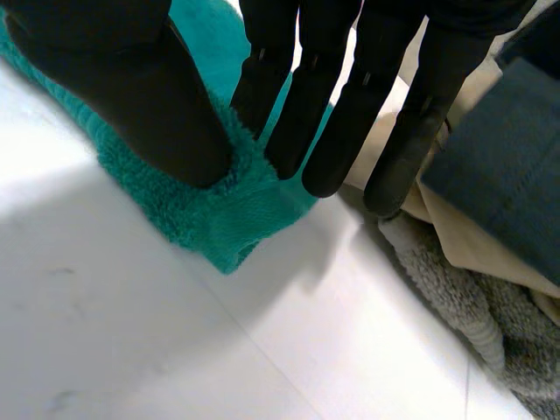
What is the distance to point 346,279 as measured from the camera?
0.574 feet

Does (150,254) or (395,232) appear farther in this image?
(395,232)

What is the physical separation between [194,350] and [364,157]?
0.14 m

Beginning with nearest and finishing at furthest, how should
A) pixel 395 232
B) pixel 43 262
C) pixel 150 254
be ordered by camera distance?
pixel 43 262, pixel 150 254, pixel 395 232

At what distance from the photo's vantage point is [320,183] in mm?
128

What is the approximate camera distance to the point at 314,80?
4.92 inches

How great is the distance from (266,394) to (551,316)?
0.486ft

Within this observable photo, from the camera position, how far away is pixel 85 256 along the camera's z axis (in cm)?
10.7

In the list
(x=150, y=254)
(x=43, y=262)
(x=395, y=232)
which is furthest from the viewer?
(x=395, y=232)

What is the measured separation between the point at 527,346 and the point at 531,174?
110 mm

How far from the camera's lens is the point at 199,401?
10.3cm

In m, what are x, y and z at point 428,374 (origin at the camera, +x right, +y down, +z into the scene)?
(0.075, 0.083, 0.170)

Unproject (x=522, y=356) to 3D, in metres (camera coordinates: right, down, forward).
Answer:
(0.132, 0.080, 0.183)

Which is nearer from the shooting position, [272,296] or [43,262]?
[43,262]

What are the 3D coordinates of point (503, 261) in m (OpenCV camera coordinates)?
(0.096, 0.023, 0.144)

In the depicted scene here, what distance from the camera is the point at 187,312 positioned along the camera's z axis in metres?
0.12

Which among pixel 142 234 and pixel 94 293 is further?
pixel 142 234

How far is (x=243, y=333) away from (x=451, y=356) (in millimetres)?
132

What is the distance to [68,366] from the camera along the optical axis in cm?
8.9

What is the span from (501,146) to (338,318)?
0.10 meters

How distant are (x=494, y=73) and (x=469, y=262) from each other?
3.35 inches

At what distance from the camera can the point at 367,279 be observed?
18.5cm

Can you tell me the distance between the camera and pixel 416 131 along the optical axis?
11.9cm
